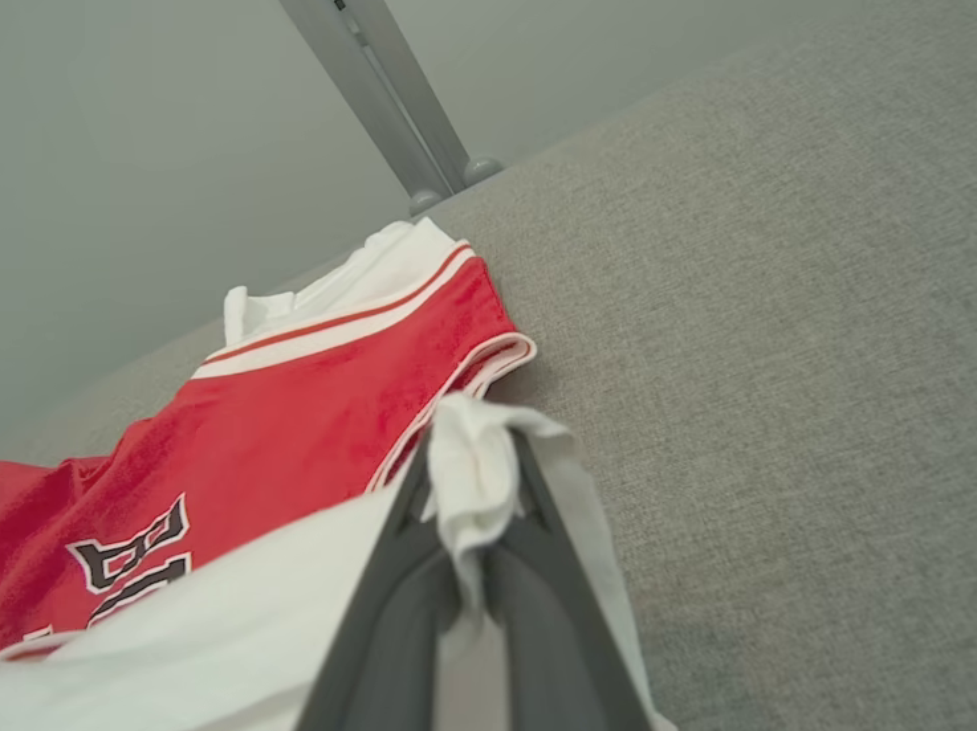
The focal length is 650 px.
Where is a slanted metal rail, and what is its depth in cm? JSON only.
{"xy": [357, 56], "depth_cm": 59.2}
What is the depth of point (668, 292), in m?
0.235
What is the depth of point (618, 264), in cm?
25.8
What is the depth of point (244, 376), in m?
0.303
